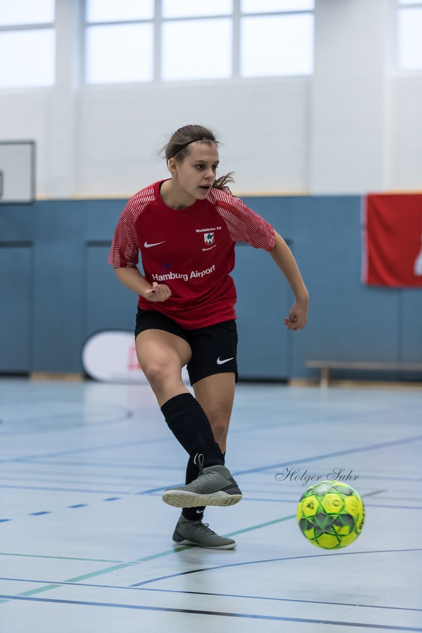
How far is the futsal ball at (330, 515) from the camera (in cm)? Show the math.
Opposite edges: (330, 480), (330, 550)
True span ≈ 24.7 cm
Span in the image = 550 - 480 = 70 px
Focal length ≈ 960 px
Distance from the camera = focal length × true span / span in the image = 960 × 24.7 / 70 = 338.7 cm
